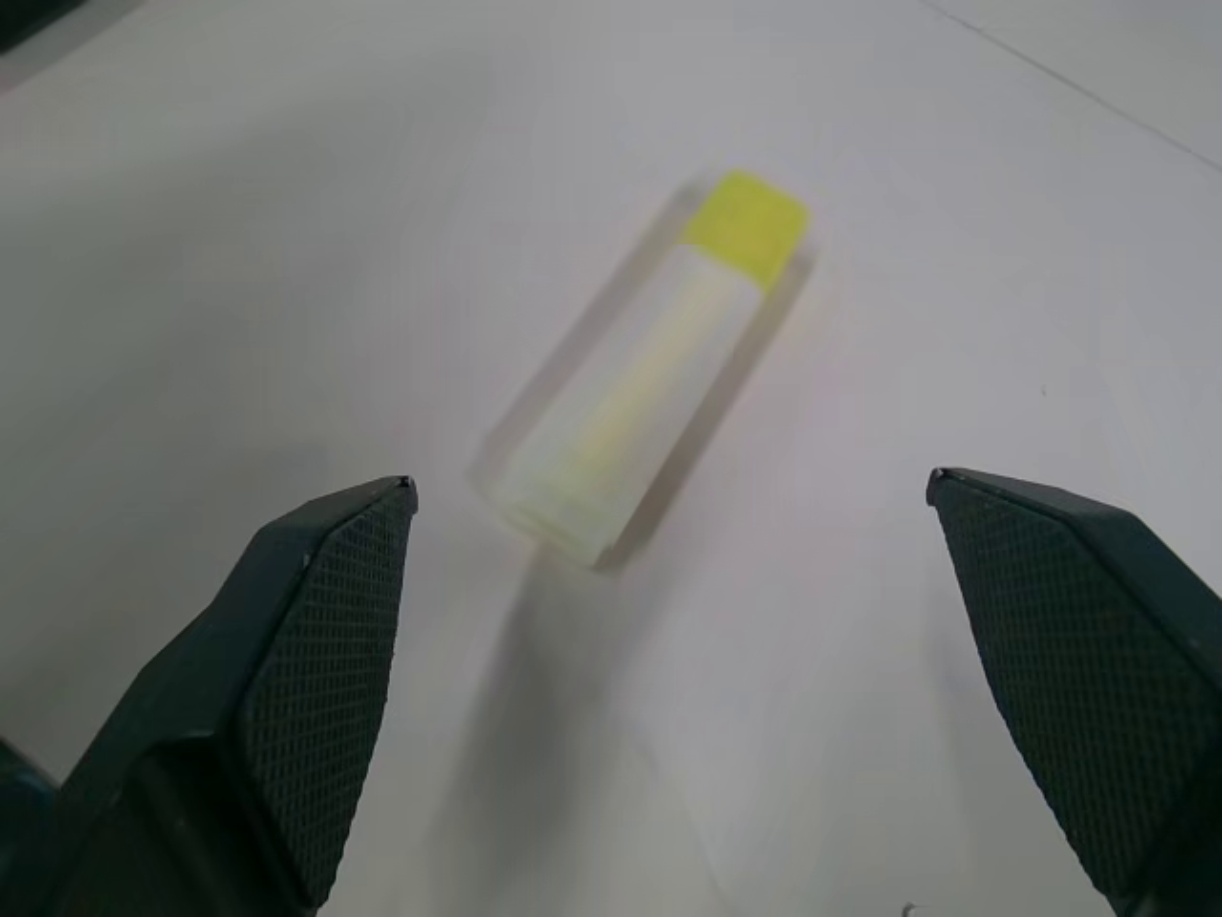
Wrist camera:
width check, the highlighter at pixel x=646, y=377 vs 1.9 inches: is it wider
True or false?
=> false
